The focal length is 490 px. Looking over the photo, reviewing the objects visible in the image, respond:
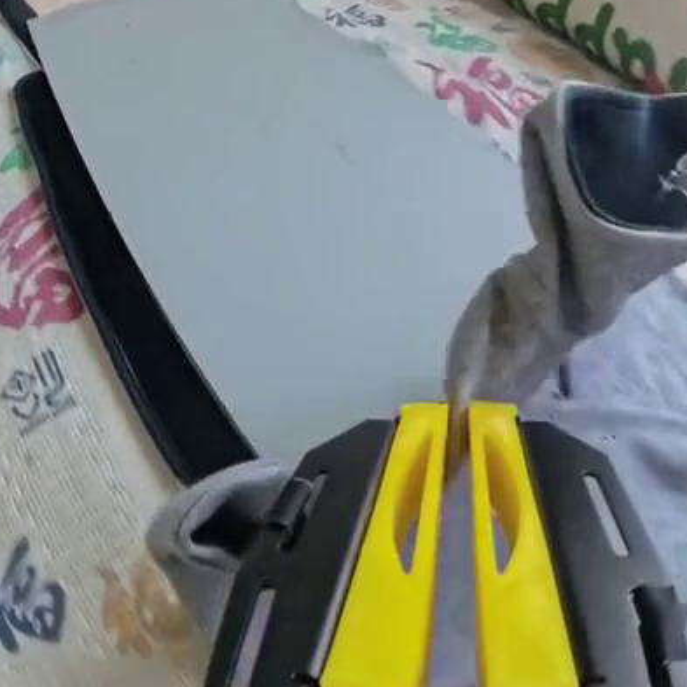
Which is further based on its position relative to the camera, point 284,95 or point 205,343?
point 284,95

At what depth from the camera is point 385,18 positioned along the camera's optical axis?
99.2cm

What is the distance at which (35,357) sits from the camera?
46.8 centimetres

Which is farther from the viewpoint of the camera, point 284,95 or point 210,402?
point 284,95

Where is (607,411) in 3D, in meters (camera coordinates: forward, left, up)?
(0.464, -0.277, -0.069)

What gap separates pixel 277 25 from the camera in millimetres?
900

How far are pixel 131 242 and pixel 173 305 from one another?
11.2 cm

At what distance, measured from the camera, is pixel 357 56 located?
849mm

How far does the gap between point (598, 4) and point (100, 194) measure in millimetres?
1227

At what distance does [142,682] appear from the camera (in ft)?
1.048

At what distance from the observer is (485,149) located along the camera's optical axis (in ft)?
2.368

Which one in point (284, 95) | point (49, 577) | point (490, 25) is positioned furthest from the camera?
point (490, 25)

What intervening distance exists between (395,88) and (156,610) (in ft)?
2.691

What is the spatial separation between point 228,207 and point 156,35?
1.826 ft

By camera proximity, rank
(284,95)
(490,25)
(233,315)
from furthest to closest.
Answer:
(490,25)
(284,95)
(233,315)

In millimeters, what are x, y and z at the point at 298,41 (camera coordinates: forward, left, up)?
(865, 111, 579)

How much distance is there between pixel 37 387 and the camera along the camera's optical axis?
44.8cm

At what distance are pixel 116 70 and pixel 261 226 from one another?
49.8cm

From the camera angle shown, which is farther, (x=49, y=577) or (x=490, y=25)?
(x=490, y=25)

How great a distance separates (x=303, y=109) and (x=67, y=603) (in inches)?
27.39

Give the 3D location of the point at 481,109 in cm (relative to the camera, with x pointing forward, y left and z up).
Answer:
(80.0, -22.6, 42.0)

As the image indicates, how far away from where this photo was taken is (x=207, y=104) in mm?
711

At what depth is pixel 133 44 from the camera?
0.817 m
